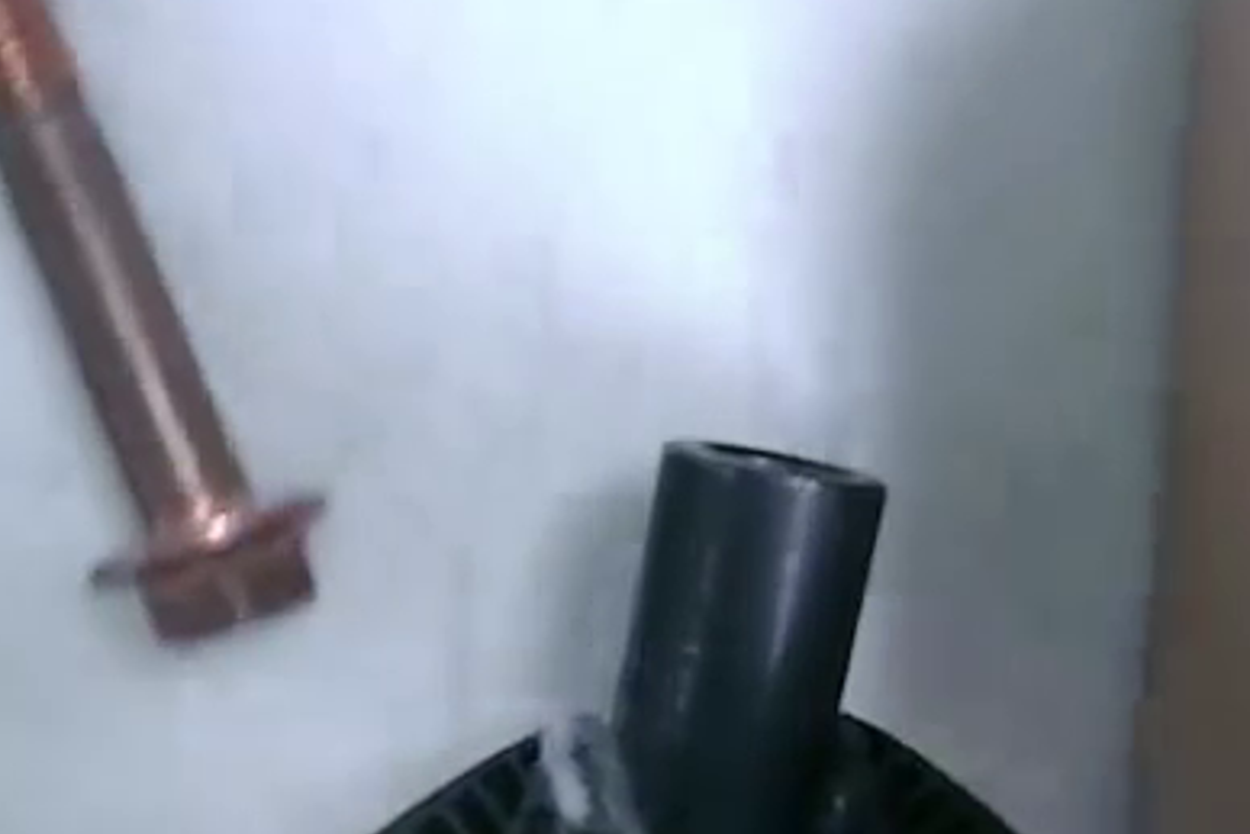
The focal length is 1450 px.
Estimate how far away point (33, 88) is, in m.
0.121
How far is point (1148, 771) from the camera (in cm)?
13.2
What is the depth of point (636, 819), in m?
0.119
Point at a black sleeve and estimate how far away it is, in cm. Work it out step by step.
Pixel: (745, 648)
Opposite edges: (624, 657), (839, 700)
Span in the image = √((839 - 624)² + (700 - 657)²) = 219 px
Real span ≈ 1.8 cm
Distance from the camera = focal length × real span / span in the image = 1450 × 1.8 / 219 = 11.9 cm
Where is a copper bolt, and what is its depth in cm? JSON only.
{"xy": [88, 223], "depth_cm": 12.2}
